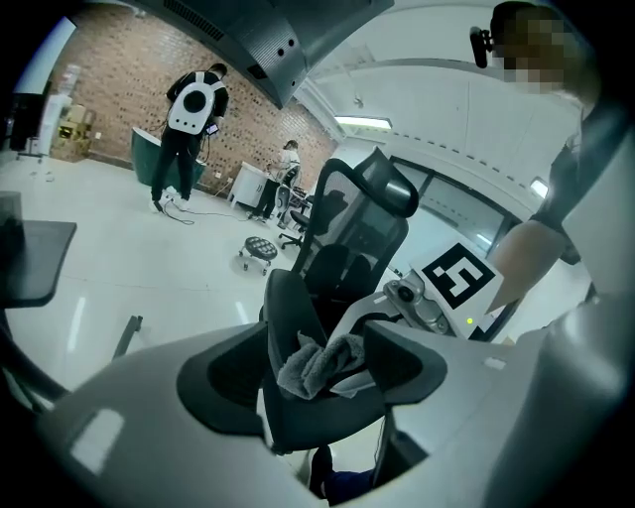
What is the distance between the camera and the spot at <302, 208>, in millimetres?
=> 3079 millimetres.
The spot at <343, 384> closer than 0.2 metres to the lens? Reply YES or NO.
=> YES.
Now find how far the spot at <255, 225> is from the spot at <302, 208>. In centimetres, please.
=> 107.4 centimetres.
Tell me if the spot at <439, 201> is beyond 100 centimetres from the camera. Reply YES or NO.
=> YES.
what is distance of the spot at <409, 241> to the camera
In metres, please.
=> 2.613 metres.
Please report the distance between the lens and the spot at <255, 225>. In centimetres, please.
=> 245.0 centimetres.
